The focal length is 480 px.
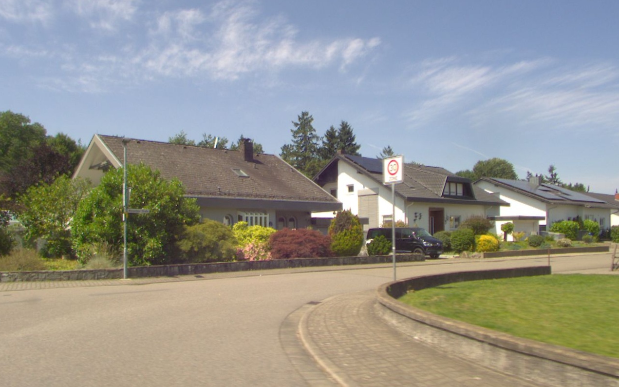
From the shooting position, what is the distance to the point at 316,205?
30.4 meters

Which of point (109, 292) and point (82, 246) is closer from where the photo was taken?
point (109, 292)

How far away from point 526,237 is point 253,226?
32.1 m

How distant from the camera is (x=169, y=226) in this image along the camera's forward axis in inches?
801

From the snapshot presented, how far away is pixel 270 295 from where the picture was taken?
40.7 feet

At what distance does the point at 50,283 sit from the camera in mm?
15672

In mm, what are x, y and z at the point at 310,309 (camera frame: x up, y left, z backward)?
(-2448, -13, -10431)

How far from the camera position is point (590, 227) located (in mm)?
53725

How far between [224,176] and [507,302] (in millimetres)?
21177

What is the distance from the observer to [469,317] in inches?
327

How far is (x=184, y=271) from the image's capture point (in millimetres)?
18843

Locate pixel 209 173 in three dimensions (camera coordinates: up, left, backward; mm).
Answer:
(1183, 6044, -28571)

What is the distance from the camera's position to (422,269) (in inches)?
872

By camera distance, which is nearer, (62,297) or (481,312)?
(481,312)

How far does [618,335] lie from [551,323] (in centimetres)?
99

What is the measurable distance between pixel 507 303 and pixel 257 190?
20.3 metres

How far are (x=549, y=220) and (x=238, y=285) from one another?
150ft

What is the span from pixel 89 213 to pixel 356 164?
82.3 feet

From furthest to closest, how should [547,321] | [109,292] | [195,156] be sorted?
[195,156] > [109,292] > [547,321]

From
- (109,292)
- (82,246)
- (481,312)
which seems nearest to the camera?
(481,312)

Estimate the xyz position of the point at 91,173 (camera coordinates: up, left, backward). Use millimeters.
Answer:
(1298, 14398, -30642)

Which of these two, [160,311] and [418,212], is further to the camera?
[418,212]

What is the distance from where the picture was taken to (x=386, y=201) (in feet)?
130
